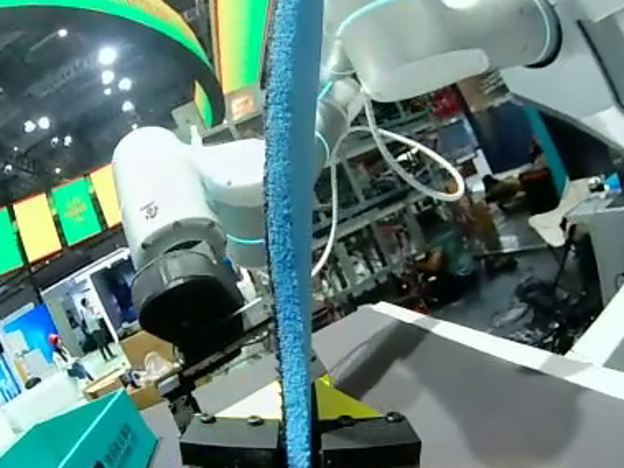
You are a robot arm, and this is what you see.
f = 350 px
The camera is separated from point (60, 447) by 1.8 ft.
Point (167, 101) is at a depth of 19.9 ft.
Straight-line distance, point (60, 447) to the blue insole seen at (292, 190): 3.0 ft.
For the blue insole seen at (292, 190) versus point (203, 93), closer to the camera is the blue insole seen at (292, 190).
